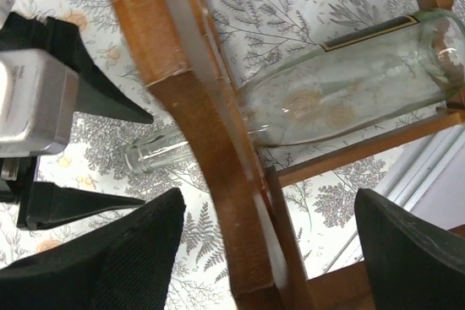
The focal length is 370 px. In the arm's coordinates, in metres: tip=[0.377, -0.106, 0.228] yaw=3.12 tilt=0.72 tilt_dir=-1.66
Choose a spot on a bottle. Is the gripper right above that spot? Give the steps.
Bottle: at (389, 69)
Spot straight below the gripper: (270, 196)
Gap right in the image ≈ 0.111 m
Gap up in the image ≈ 0.061 m
Image right, in the arm's axes = (cos(yaw), sin(yaw)) = (cos(3.12), sin(3.12)) = (-1.000, 0.022)
Image up, in the arm's axes = (-sin(yaw), cos(yaw)) = (-0.022, -1.000)
Move = gap right * image right + gap up * image up = 0.111 * (-1.000, 0.022) + 0.061 * (-0.022, -1.000) = (-0.112, -0.059) m
Target = tip + move = (0.377, -0.106) + (-0.112, -0.059) = (0.265, -0.165) m
Distance to move = sqrt((-0.112)^2 + (-0.059)^2) = 0.127 m
Lined up (within 0.02 m)? 0.127 >= 0.02, so no
